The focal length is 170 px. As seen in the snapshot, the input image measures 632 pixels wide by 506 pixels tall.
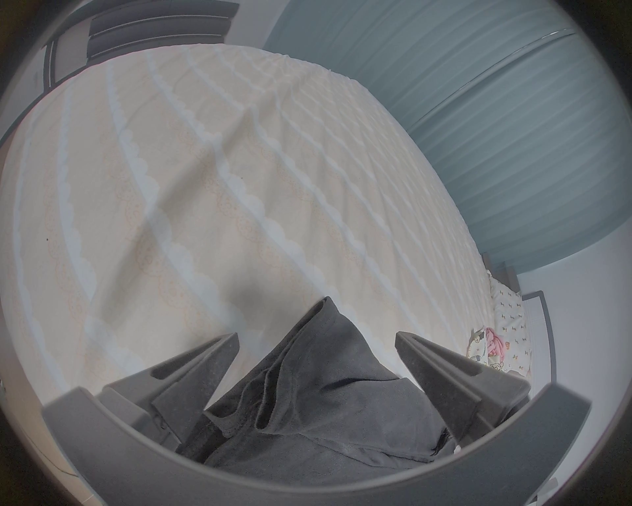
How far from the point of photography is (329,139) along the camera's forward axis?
0.857ft

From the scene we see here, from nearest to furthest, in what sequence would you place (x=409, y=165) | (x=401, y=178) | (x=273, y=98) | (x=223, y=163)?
(x=223, y=163), (x=273, y=98), (x=401, y=178), (x=409, y=165)

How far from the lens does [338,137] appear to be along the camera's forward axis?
28.2cm

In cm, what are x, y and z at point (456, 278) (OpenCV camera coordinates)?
(41.4, 7.3, 41.1)

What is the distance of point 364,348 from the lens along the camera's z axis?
0.15 metres

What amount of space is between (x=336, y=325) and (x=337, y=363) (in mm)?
33

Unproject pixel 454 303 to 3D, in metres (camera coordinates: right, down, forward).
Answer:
(0.351, 0.127, 0.349)

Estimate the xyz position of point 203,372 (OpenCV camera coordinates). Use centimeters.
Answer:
(-4.8, 5.1, 5.5)

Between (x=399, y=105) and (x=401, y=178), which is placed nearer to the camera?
(x=401, y=178)

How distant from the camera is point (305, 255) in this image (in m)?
0.16

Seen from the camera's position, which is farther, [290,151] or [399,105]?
[399,105]

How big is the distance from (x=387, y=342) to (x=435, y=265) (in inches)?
9.88

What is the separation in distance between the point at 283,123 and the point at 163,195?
190 mm

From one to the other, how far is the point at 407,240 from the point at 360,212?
0.12m

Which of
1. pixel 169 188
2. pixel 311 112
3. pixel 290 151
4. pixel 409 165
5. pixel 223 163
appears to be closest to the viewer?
pixel 169 188

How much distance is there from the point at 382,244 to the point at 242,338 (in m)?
0.21

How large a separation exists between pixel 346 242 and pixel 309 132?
18.7cm

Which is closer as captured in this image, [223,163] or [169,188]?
[169,188]

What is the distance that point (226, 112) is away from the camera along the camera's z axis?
0.16 metres

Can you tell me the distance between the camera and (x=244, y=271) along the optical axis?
125 millimetres

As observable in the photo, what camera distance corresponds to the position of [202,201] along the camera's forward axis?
0.12m

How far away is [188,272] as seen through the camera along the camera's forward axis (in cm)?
10.2

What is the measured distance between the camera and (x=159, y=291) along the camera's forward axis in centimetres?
8.7
